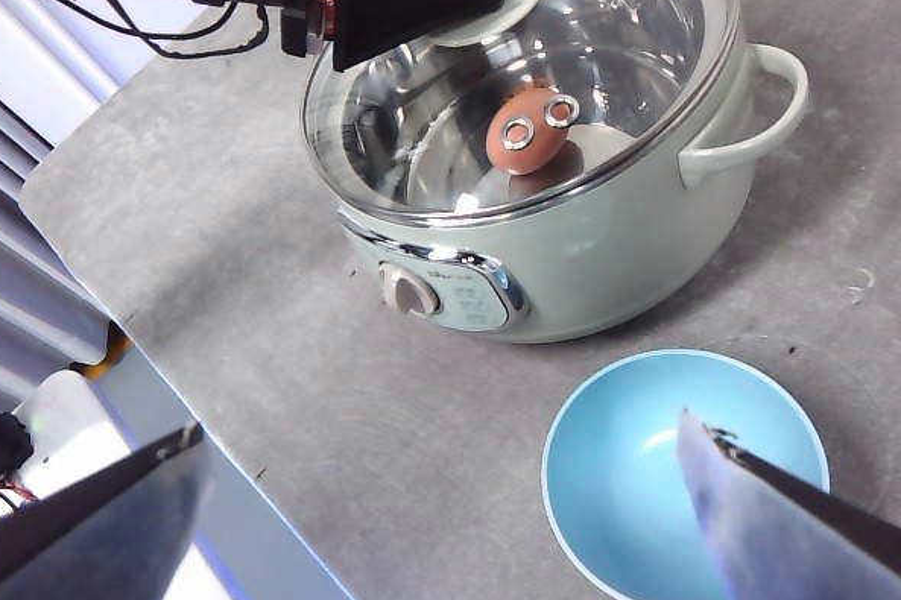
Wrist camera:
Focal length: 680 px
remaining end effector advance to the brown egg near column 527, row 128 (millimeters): 207
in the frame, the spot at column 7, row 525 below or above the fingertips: below
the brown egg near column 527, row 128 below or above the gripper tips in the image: above
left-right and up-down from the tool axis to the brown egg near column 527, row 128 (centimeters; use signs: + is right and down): (3.6, -3.6)
